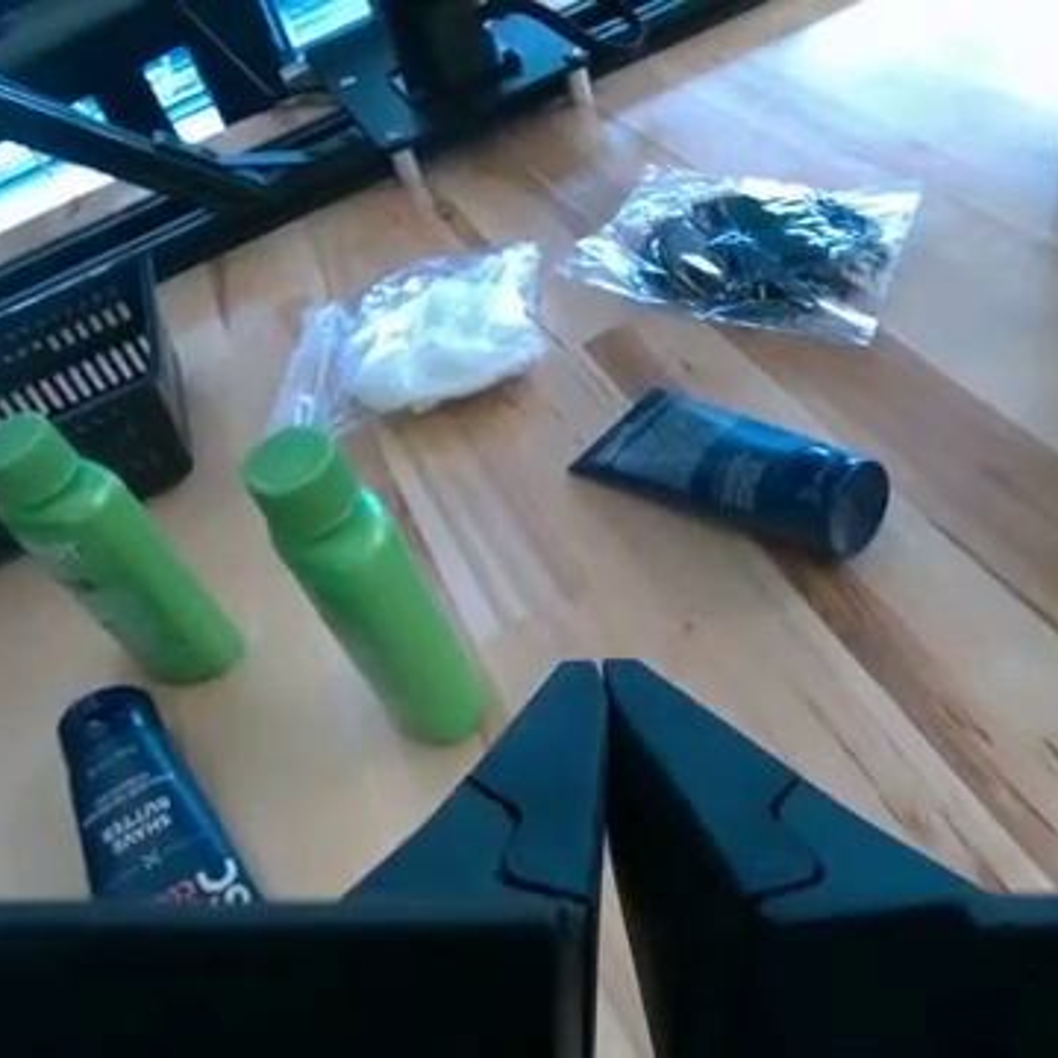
Input: open gripper how much for one of the bottles in millimeters? A rough figure will do.
Output: 25mm.
Input: How far away does the bottles sit from the point where this was shot in millimeters? A rough figure will do.
Output: 221mm.
Input: Estimate how far from the lens the tube is. In millimeters, please. A rough figure will do.
Output: 276mm.
